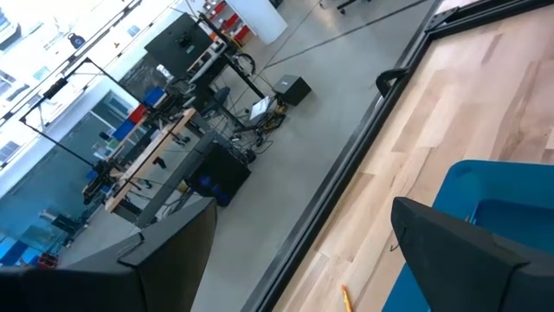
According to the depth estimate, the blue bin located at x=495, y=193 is 13in from the camera.
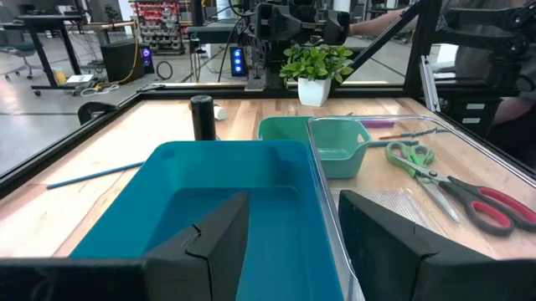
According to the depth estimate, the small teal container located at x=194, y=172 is 14in from the camera.
